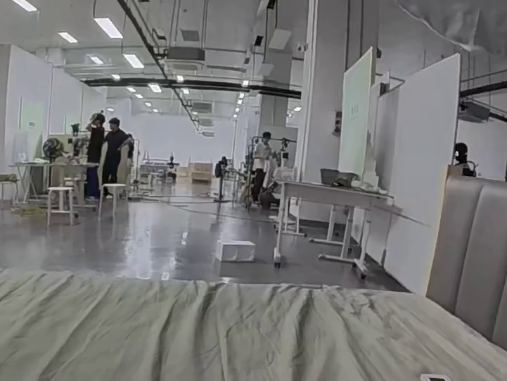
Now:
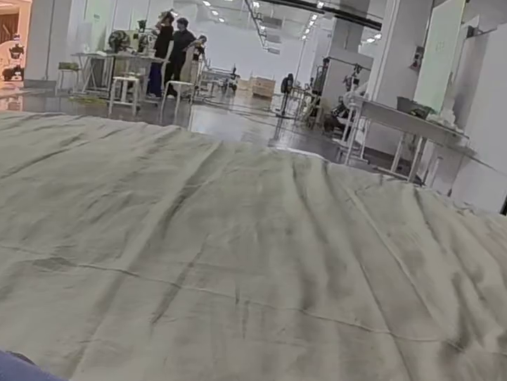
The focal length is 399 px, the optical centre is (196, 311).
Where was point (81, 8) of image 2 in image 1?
[16, 117]
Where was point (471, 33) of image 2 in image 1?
[384, 90]
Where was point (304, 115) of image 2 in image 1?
[242, 196]
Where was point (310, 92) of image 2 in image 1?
[244, 172]
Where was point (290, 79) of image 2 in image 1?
[223, 162]
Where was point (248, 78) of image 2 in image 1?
[187, 164]
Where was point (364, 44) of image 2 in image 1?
[290, 116]
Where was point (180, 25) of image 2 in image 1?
[112, 125]
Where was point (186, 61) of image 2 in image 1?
[121, 160]
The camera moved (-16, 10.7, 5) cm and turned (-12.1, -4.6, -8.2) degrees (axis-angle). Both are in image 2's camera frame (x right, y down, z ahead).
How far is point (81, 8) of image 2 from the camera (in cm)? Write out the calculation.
In image 1: (16, 117)
Lens distortion: too large to triangulate
Depth by eye ≈ 533.1 cm
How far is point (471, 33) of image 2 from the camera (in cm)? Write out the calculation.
In image 1: (384, 90)
Lens distortion: too large to triangulate
Depth by eye ≈ 274.4 cm
